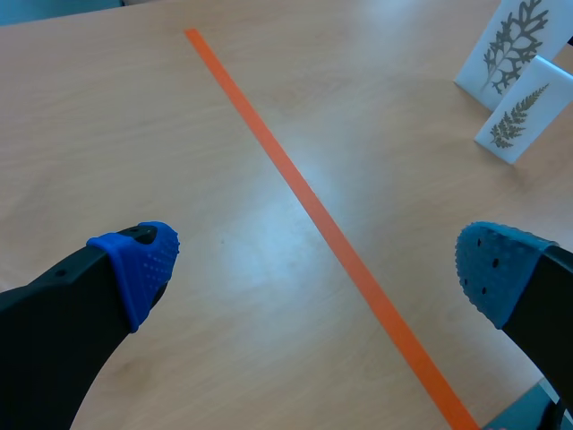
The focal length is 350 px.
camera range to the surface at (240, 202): 366 mm
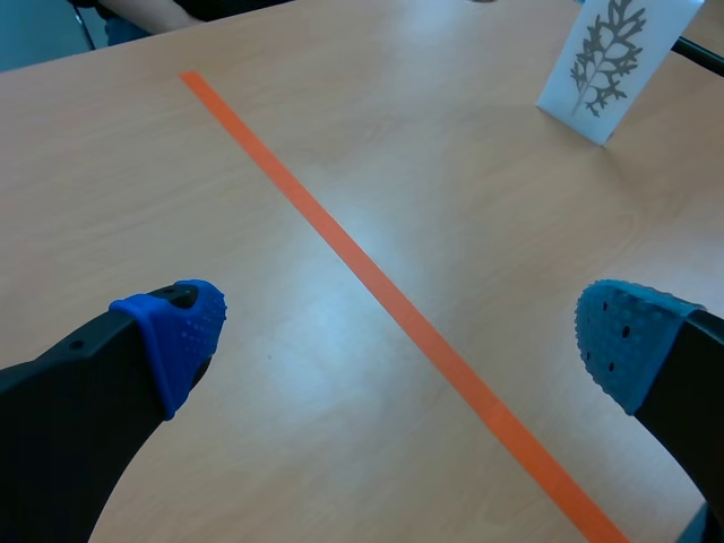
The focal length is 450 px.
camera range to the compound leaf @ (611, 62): 431 mm
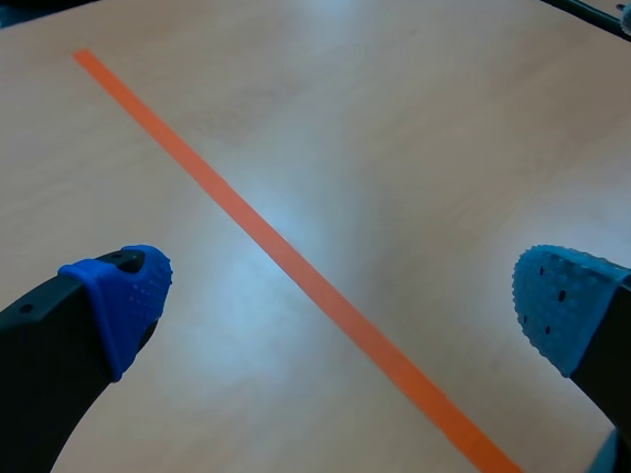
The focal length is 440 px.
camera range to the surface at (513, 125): 469 mm
